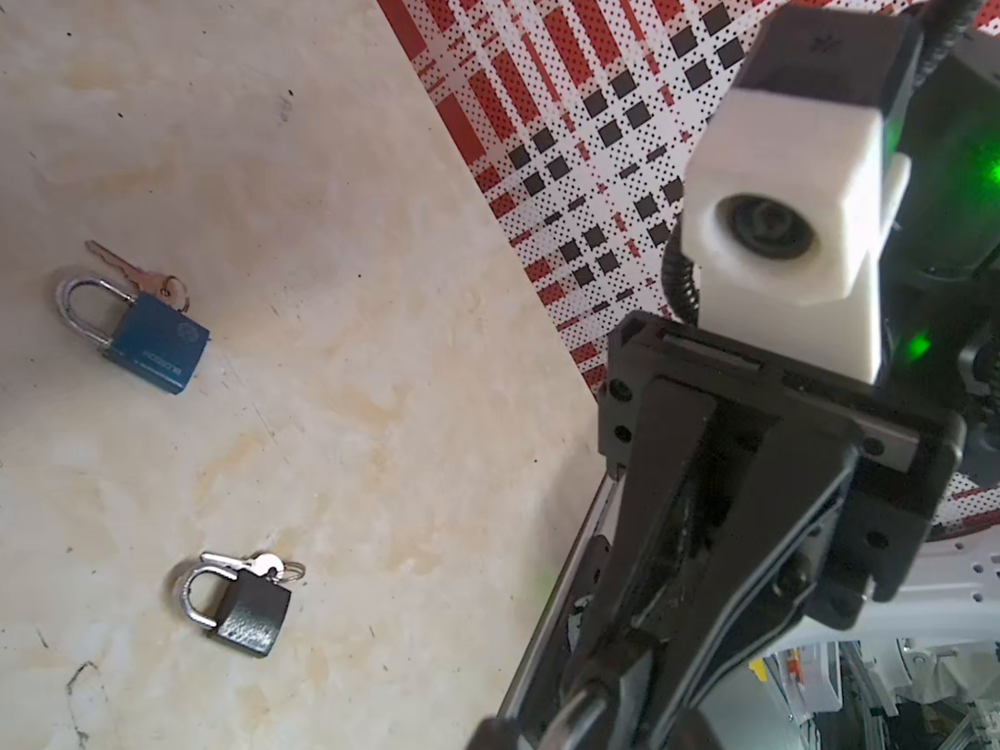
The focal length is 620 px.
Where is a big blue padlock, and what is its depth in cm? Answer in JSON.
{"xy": [156, 344], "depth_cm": 30.0}
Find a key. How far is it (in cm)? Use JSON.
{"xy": [162, 286], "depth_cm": 32.4}
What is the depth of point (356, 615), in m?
0.360
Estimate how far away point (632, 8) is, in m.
0.593
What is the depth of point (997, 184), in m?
0.183
